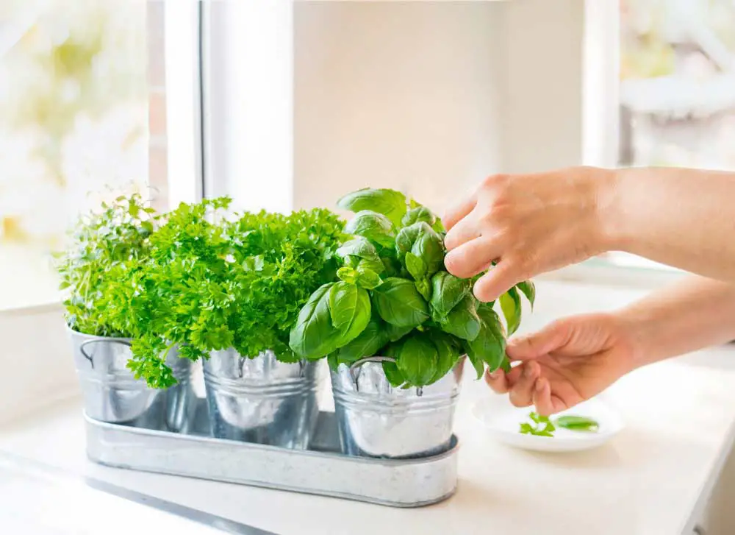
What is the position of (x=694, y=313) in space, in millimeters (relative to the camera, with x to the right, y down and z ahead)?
(450, 64, 1025)

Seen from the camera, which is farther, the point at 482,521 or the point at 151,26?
the point at 151,26

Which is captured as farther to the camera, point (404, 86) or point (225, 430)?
point (404, 86)

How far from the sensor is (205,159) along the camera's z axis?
1568 mm

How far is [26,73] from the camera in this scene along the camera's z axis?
1154 mm

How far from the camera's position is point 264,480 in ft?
2.66

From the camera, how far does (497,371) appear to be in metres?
0.90

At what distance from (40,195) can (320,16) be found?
0.65m

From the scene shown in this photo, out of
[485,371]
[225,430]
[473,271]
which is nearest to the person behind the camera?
[473,271]

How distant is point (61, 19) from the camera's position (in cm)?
121

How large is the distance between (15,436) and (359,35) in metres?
1.02

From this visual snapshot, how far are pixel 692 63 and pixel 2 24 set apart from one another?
128cm

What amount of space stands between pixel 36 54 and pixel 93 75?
0.41 ft

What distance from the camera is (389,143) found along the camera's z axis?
1634 mm

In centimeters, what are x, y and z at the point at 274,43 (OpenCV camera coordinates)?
(-19, -45, 150)

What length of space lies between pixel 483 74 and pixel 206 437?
45.5 inches

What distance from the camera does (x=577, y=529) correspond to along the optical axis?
0.76m

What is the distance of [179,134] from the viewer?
5.07 ft

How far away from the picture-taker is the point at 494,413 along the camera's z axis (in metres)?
1.14

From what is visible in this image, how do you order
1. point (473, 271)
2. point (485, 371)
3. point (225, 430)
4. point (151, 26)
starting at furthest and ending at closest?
point (151, 26), point (485, 371), point (225, 430), point (473, 271)

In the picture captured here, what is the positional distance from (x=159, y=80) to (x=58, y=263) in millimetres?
459

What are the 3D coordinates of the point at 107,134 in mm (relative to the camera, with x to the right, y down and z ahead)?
(-460, -236, 1319)

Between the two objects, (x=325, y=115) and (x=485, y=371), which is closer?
(x=485, y=371)
